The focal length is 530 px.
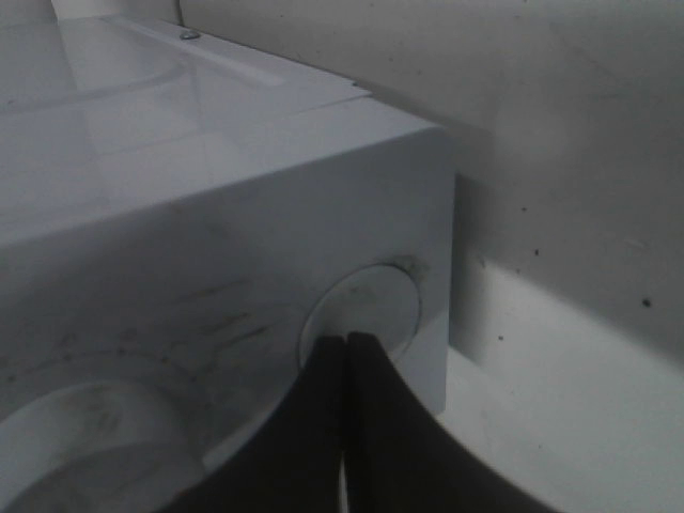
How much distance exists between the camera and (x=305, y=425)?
0.263ft

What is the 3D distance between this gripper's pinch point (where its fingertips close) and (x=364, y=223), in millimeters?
35

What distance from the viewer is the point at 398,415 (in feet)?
0.274

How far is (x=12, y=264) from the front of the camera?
0.079 meters

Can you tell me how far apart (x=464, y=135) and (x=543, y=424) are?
0.082 meters

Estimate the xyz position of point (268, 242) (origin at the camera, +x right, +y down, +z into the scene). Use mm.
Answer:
(-14, 1, 101)

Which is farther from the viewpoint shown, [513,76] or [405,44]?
[405,44]

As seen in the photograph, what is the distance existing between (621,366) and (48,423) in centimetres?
11.3

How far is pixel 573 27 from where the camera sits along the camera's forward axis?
105mm

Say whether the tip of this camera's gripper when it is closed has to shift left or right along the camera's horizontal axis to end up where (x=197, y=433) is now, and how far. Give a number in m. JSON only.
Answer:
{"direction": "left", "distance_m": 0.028}

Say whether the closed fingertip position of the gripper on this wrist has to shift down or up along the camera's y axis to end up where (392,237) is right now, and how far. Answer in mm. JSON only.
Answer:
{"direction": "up", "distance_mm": 31}

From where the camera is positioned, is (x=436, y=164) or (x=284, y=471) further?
(x=436, y=164)

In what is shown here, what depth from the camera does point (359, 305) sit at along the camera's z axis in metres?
0.118

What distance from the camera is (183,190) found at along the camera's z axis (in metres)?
0.092

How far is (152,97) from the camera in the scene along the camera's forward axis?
0.483 ft

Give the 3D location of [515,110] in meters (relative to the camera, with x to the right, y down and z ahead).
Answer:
(0.040, -0.029, 0.123)

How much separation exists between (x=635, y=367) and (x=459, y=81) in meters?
0.078

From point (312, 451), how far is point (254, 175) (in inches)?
1.88

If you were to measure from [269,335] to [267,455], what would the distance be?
0.037 meters

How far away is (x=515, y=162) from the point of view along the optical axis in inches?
5.04

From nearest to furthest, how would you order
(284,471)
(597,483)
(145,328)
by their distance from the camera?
(284,471) → (145,328) → (597,483)

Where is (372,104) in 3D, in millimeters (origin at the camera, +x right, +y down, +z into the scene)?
(8, -33, 133)

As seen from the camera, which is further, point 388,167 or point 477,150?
point 477,150

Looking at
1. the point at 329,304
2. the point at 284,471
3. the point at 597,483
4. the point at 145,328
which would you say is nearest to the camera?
the point at 284,471

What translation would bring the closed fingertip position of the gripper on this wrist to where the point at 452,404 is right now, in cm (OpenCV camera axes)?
(3.7, 2.7, 6.2)

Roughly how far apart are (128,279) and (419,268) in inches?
2.55

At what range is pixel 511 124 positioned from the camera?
0.126 meters
